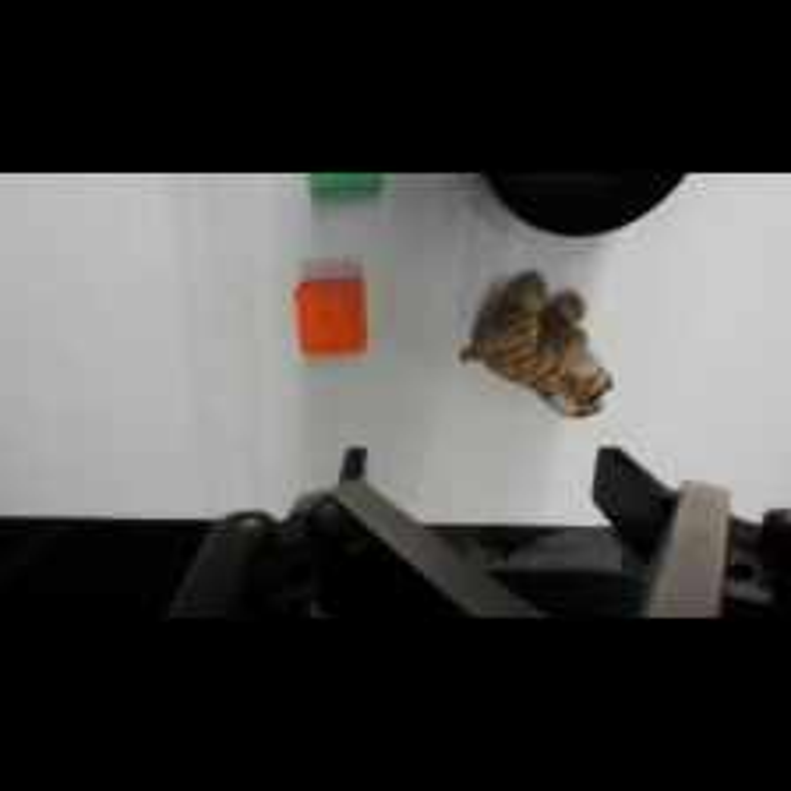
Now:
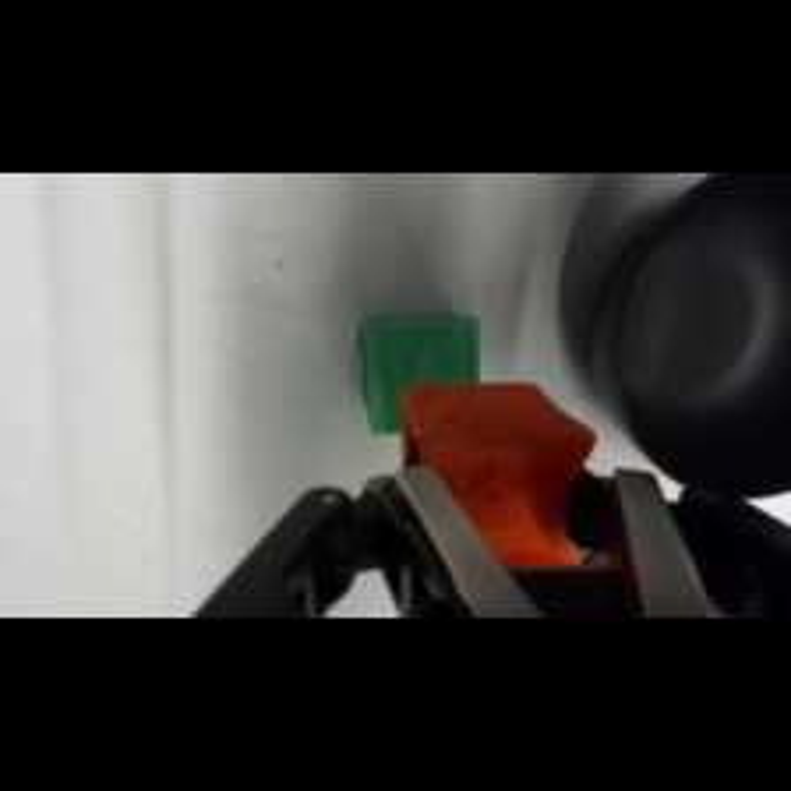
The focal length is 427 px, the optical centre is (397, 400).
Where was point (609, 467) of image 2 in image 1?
[505, 241]
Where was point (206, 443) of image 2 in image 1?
[211, 216]
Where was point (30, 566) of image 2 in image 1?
[105, 307]
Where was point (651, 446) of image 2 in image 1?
[516, 202]
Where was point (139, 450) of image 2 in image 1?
[166, 221]
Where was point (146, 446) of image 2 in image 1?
[171, 219]
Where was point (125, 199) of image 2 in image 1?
out of view
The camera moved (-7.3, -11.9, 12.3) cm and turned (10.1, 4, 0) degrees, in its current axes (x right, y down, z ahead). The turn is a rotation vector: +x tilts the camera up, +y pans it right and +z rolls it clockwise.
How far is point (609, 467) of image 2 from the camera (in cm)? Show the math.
Match in image 1: (505, 241)
Lens distortion: small
With the camera's turn undone = (505, 241) rotated by (-10.1, -4, 0) degrees = (469, 324)
Shift in y = 324 - 467 = -143 px
Pixels from centre = 324 - 400 = -76 px
Depth = (focal length * move down - pixels from centre * move ahead) / shift = (427 * (-11.9) - (-76) * 12.3) / (-143) = (-5081.3 - (-934.8)) / (-143) = -4146.5 / (-143) = 29.0 cm
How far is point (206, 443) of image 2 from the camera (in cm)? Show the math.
Match in image 1: (211, 216)
Lens distortion: small
With the camera's turn undone = (211, 216) rotated by (-10.1, -4, 0) degrees = (186, 295)
Shift in y = 295 - 443 = -148 px
Pixels from centre = 295 - 400 = -105 px
Depth = (focal length * move down - pixels from centre * move ahead) / shift = (427 * (-11.9) - (-105) * 12.3) / (-148) = (-5081.3 - (-1291.5)) / (-148) = -3789.8 / (-148) = 25.6 cm
